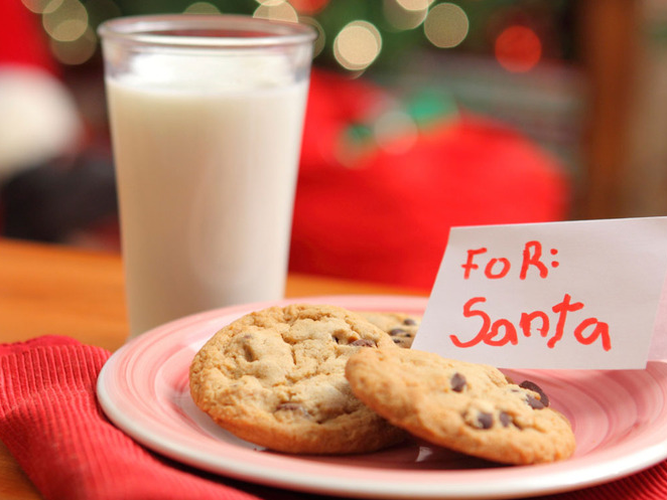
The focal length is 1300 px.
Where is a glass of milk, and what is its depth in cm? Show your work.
Location: (205, 156)
Endpoints: (195, 310), (211, 17)
Apparent size = √((211 - 195)² + (310 - 17)²) = 293 px
Actual size ≈ 11.9 cm
Depth = focal length · actual size / apparent size = 1300 · 11.9 / 293 = 52.8 cm
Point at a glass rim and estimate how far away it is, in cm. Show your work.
Location: (206, 30)
Endpoints: (97, 28), (316, 34)
Apparent size = √((316 - 97)² + (34 - 28)²) = 219 px
Actual size ≈ 9.3 cm
Depth = focal length · actual size / apparent size = 1300 · 9.3 / 219 = 55.2 cm
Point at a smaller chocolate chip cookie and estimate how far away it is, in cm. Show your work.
Location: (460, 405)
Endpoints: (346, 367), (573, 446)
Apparent size = √((573 - 346)² + (446 - 367)²) = 240 px
Actual size ≈ 6.9 cm
Depth = focal length · actual size / apparent size = 1300 · 6.9 / 240 = 37.4 cm
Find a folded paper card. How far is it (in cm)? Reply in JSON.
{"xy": [571, 295], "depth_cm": 44.3}
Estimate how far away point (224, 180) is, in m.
0.523
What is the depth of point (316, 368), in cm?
41.2
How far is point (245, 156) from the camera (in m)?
0.524
